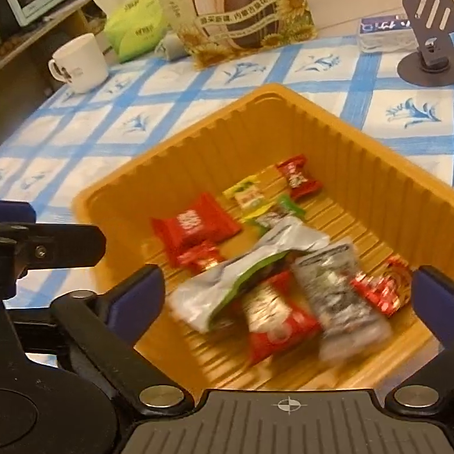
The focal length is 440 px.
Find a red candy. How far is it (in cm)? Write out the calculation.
Pixel: (300, 182)
Opposite edges: (290, 158), (308, 194)
Span in the image = √((308 − 290)² + (194 − 158)²) = 40 px
Physical span ≈ 3.5 cm
Distance = focal length × physical span / span in the image = 440 × 3.5 / 40 = 38.5 cm
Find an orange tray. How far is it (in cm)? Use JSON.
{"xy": [378, 199], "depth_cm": 30.9}
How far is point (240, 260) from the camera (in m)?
0.30
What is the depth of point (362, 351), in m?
0.24
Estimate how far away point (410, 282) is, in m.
0.28
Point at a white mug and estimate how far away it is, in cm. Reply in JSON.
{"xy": [78, 64], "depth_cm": 67.0}
